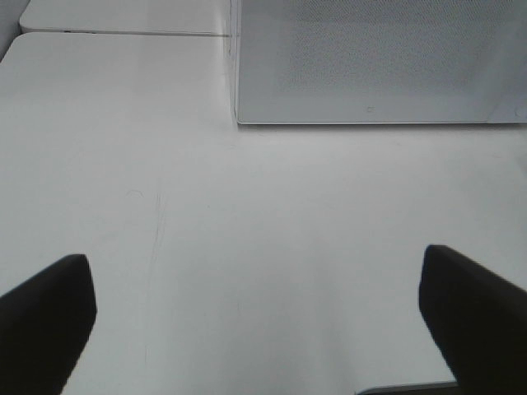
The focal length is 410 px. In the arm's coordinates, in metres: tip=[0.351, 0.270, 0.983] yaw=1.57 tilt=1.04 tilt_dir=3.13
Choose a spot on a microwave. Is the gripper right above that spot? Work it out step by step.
Microwave: pixel (315, 61)
Where the gripper would land: below the image
Error right in the image ≈ 0.071 m
Error up in the image ≈ 0.344 m
Image right, in the arm's axes = (cos(yaw), sin(yaw)) = (cos(1.57), sin(1.57)) = (0.001, 1.000)
Image up, in the arm's axes = (-sin(yaw), cos(yaw)) = (-1.000, 0.001)
Move = error right * image right + error up * image up = 0.071 * (0.001, 1.000) + 0.344 * (-1.000, 0.001) = (-0.344, 0.071) m
Target = tip + move = (0.351, 0.270) + (-0.344, 0.071) = (0.007, 0.341) m
Length of the move = sqrt((-0.344)^2 + 0.071^2) = 0.351 m
Lined up (within 0.02 m)? 0.351 >= 0.02, so no
